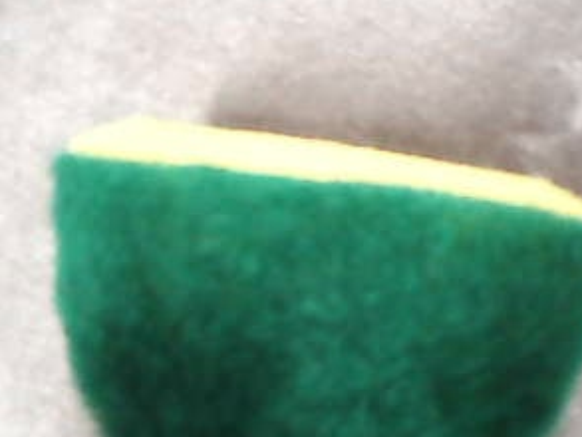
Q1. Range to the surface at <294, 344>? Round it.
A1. 0.12 m

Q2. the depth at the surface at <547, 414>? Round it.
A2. 0.13 m

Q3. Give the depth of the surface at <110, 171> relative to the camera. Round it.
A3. 0.13 m

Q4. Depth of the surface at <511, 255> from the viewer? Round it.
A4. 0.12 m

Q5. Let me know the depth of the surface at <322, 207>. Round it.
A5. 0.12 m

